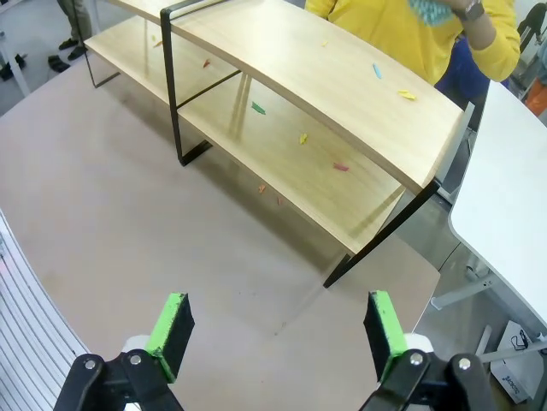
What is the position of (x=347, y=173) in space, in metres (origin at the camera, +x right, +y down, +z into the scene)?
(0.123, -0.063, 0.504)

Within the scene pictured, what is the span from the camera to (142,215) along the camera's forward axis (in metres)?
0.587

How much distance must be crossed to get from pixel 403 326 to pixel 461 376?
1.824 feet

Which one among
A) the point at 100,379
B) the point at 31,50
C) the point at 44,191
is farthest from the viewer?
the point at 31,50

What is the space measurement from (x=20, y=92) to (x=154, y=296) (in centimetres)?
246.2

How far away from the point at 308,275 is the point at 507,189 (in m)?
0.765

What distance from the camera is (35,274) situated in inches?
19.20

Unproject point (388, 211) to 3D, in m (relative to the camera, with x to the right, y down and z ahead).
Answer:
(0.186, 0.001, 0.479)

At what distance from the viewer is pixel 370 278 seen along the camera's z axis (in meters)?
0.595

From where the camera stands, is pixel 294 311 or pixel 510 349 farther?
pixel 510 349

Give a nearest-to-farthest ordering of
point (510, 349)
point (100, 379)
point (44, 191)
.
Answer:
1. point (100, 379)
2. point (44, 191)
3. point (510, 349)

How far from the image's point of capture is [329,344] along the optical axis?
0.522 m

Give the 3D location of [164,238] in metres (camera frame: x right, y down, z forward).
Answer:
(-0.211, 0.053, 0.573)

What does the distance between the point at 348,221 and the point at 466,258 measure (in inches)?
61.34

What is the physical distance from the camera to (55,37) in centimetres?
210.7

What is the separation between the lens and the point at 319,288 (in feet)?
1.875

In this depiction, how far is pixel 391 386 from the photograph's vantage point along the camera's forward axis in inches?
2.93

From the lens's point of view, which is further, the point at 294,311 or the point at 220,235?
the point at 220,235

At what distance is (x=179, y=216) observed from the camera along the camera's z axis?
23.63 inches

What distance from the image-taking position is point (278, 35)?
37.2 centimetres

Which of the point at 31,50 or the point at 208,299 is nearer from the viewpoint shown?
the point at 208,299

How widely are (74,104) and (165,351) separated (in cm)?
86.7

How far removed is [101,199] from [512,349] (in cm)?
176.7
